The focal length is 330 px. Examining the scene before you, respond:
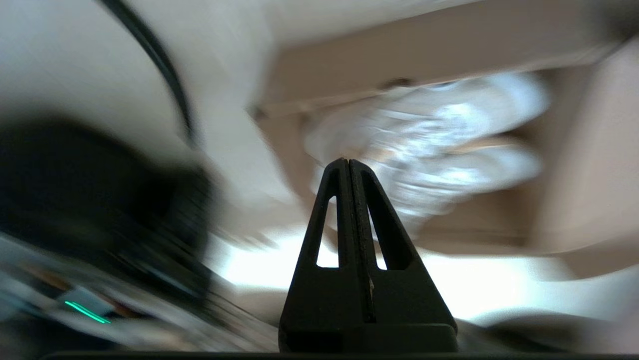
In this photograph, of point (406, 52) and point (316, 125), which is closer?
point (406, 52)

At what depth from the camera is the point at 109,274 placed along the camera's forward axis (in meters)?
0.446

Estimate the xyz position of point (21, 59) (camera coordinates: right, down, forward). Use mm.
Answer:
(-433, -181, 471)

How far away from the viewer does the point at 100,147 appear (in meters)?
0.551

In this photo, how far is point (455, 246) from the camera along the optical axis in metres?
0.452

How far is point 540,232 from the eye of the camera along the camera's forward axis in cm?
40.5

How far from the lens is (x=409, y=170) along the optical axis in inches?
14.99

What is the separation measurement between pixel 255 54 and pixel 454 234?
1.194ft

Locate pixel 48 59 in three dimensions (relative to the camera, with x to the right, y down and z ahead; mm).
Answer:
(-390, -179, 464)

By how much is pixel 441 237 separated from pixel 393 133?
20.5cm

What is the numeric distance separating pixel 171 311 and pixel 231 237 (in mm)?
285

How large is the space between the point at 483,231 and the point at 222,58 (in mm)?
424

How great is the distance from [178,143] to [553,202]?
1.845 ft

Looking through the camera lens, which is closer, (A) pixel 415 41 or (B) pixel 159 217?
(A) pixel 415 41

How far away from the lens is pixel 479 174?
38.0 centimetres

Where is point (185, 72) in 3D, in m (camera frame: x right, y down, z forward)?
(-0.185, -0.155, 0.449)

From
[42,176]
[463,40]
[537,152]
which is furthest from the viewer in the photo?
[42,176]

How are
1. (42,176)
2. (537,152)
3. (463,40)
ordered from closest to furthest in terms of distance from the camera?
1. (463,40)
2. (537,152)
3. (42,176)

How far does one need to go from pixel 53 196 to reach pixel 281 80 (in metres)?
0.381

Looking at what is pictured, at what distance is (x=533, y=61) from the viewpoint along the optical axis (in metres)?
0.233

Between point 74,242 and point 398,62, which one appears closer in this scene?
point 398,62

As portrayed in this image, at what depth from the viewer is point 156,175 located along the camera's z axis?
1.951ft

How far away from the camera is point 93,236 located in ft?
1.478
